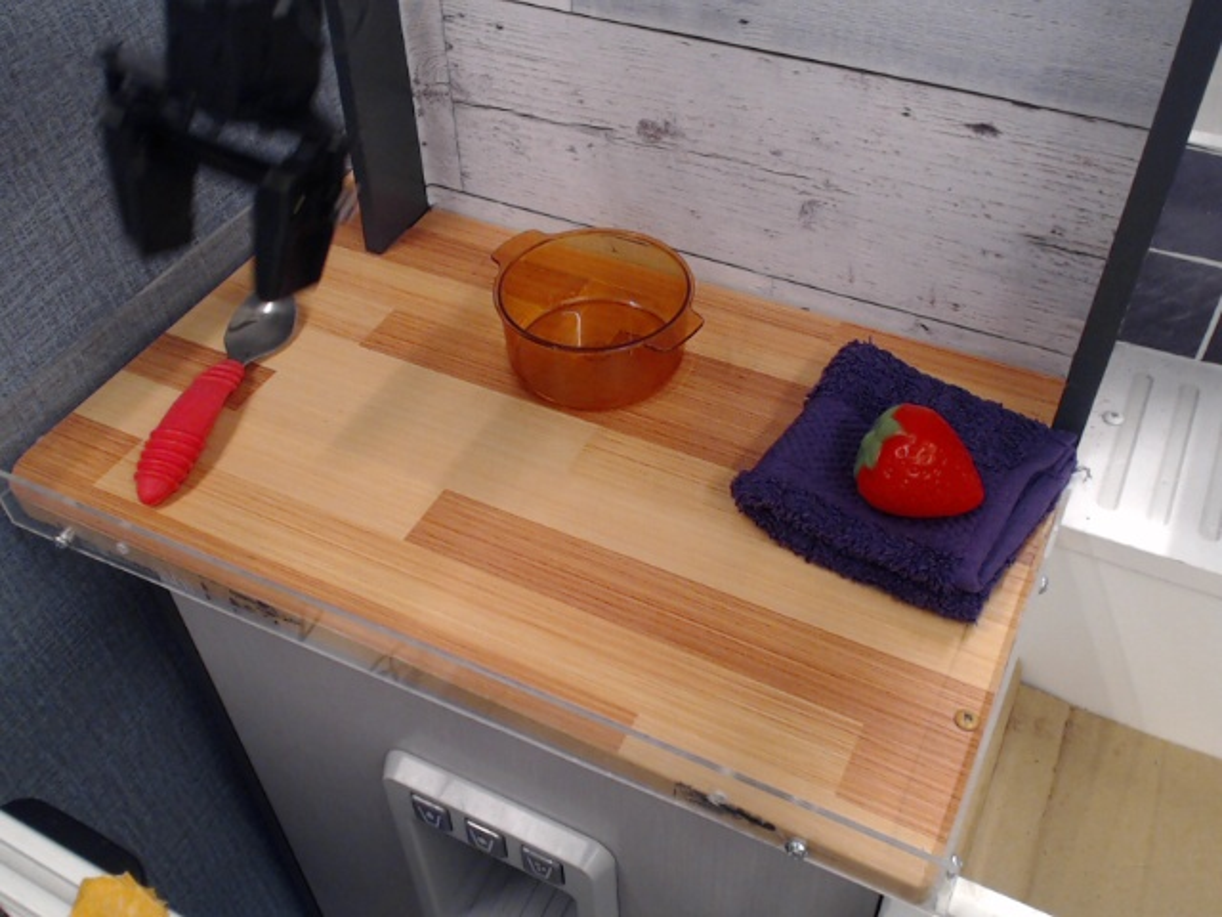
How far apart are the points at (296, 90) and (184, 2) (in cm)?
4.6
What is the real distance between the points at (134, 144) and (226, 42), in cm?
5.8
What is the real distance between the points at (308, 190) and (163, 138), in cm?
6.1
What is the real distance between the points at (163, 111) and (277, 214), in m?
0.069
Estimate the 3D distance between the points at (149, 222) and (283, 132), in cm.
7.7
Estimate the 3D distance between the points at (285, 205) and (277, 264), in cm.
2.2
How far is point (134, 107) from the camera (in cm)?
39.2
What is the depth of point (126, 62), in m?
0.388
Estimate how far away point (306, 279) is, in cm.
41.0
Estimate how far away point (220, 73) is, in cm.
36.3
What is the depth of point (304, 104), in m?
0.386
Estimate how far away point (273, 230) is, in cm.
37.7
